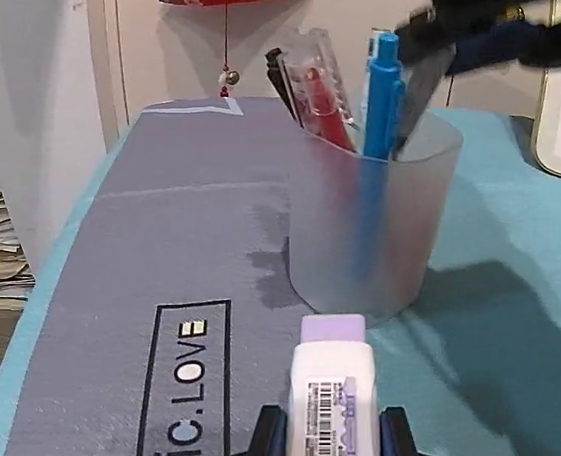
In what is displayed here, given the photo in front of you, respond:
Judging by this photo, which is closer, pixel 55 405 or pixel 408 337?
pixel 55 405

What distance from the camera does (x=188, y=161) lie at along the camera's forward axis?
36.0 centimetres

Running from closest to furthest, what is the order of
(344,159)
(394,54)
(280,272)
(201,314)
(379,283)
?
(394,54), (344,159), (379,283), (201,314), (280,272)

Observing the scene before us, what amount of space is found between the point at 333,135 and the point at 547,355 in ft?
0.515

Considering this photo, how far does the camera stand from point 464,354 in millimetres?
203

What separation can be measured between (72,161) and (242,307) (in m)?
0.575

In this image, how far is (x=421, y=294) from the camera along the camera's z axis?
0.783 ft

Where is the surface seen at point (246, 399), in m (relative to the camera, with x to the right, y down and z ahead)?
(-0.016, 0.072, 0.184)

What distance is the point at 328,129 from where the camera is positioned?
173 mm

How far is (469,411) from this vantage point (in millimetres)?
175

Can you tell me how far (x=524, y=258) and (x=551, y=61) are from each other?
0.529 ft

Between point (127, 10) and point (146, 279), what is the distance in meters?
0.533

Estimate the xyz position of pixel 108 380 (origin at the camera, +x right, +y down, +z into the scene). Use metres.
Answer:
(-0.081, 0.066, 0.190)

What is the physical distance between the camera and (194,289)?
240 mm

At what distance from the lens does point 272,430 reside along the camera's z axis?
0.335 feet

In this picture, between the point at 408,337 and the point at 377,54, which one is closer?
the point at 377,54

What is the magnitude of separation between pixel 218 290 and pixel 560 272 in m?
0.217

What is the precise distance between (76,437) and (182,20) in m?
0.605

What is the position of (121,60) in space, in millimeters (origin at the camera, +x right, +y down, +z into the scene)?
(-252, -268, 650)

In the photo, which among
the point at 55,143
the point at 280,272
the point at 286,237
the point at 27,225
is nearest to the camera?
the point at 280,272

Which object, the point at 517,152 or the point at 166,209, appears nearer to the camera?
the point at 166,209

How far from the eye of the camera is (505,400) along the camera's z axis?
0.179 meters

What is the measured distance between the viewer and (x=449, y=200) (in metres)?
0.319
